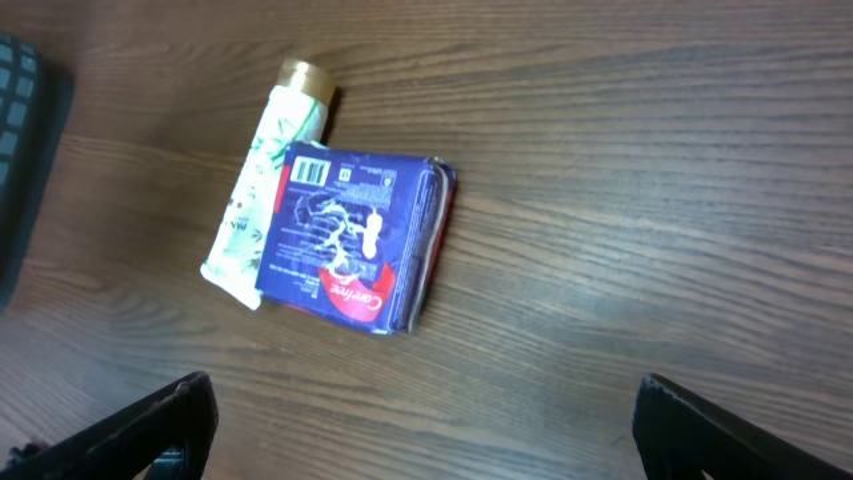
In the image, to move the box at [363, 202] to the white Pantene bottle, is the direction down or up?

Up.

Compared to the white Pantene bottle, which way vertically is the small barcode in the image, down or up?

Down.

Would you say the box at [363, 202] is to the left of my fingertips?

Yep.

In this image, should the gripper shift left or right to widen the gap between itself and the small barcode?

Right.

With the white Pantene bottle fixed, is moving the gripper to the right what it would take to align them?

Nope.

